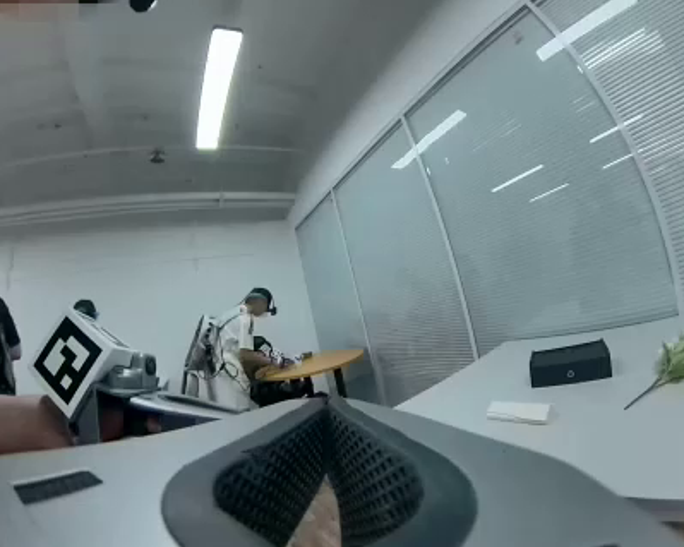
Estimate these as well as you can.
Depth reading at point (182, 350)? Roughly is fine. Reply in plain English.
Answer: Somewhere near 9 feet.
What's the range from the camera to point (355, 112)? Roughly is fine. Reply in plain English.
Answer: 7 feet or so.
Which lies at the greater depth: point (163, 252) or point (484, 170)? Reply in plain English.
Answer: The more distant is point (163, 252).
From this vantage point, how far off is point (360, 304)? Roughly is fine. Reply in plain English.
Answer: Its depth is about 8 feet.
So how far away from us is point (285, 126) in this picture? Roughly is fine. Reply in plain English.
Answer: That's 10 feet.
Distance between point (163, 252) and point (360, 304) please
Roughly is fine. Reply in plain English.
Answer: About 8 feet.
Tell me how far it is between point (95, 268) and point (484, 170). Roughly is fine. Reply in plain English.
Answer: It comes to 13 feet.
